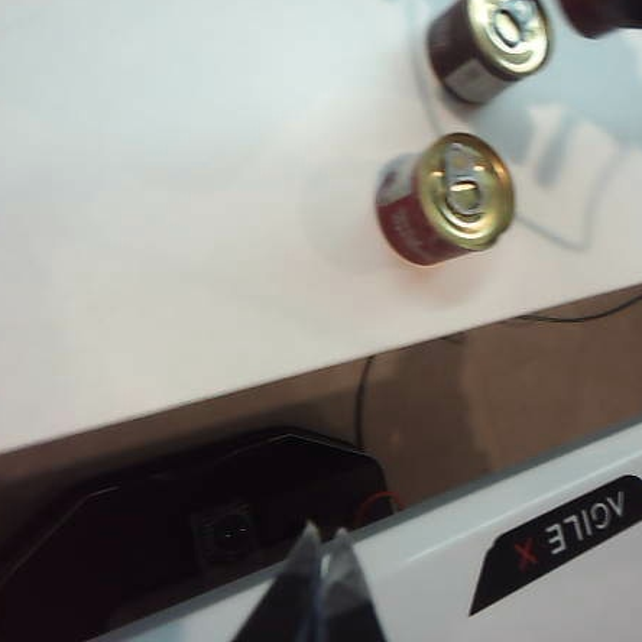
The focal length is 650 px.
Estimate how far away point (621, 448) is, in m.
0.378
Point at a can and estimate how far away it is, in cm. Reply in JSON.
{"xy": [489, 41], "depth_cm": 31.0}
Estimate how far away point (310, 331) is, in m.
0.279
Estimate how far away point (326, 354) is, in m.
0.281
